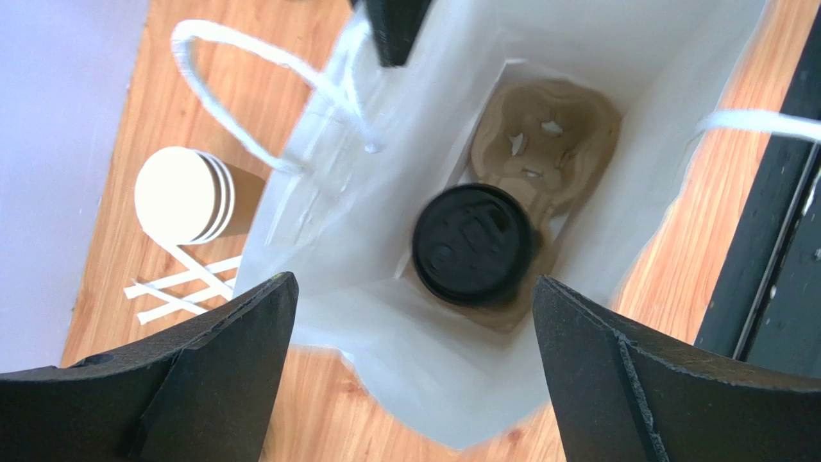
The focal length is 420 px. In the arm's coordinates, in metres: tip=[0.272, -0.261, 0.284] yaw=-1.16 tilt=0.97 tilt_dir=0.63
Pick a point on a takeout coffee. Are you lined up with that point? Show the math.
Takeout coffee: at (473, 244)
Spot straight below the gripper: (471, 276)
Offset right in the picture ≈ 0.001 m
Offset up in the picture ≈ 0.020 m
Picture right, in the arm's axes = (cos(yaw), sin(yaw)) = (cos(-1.16), sin(-1.16)) = (0.399, -0.917)
Picture up, in the arm's axes = (-sin(yaw), cos(yaw)) = (0.917, 0.399)
Move = offset right × picture right + offset up × picture up = 0.001 × (0.399, -0.917) + 0.020 × (0.917, 0.399) = (0.019, 0.007) m
Target = tip + move = (0.272, -0.261) + (0.019, 0.007) = (0.291, -0.254) m
Length of the move = √(0.019² + 0.007²) = 0.02025 m
Lined up (within 0.02 m)? 0.02025 ≥ 0.02, so no
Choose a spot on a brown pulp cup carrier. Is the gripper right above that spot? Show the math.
Brown pulp cup carrier: at (545, 135)
Spot straight below the gripper: (471, 276)
Offset right in the picture ≈ 0.046 m
Offset up in the picture ≈ 0.115 m
Picture right, in the arm's axes = (cos(yaw), sin(yaw)) = (cos(-1.16), sin(-1.16)) = (0.399, -0.917)
Picture up, in the arm's axes = (-sin(yaw), cos(yaw)) = (0.917, 0.399)
Move = offset right × picture right + offset up × picture up = 0.046 × (0.399, -0.917) + 0.115 × (0.917, 0.399) = (0.124, 0.004) m
Target = tip + move = (0.272, -0.261) + (0.124, 0.004) = (0.396, -0.257) m
Length of the move = √(0.124² + 0.004²) = 0.124 m
Lined up (within 0.02 m)? 0.124 ≥ 0.02, so no
